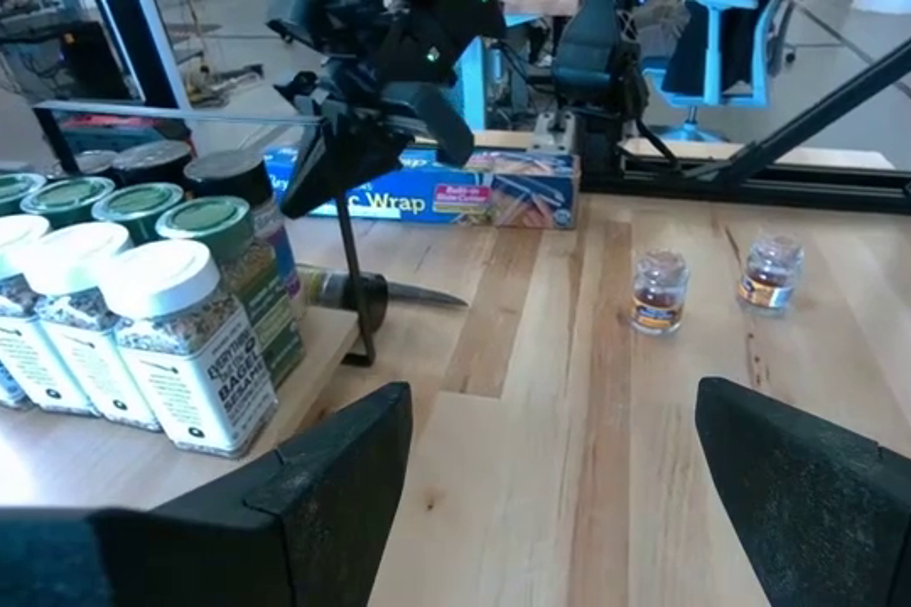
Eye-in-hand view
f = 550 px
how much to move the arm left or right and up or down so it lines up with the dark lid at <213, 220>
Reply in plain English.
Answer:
Correction is 6.1 inches to the left and 0.2 inches up.
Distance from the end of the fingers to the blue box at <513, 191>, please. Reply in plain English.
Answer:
I'd put it at 17.7 inches.
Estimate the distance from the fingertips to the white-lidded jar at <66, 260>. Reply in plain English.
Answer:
Something like 9.7 inches.
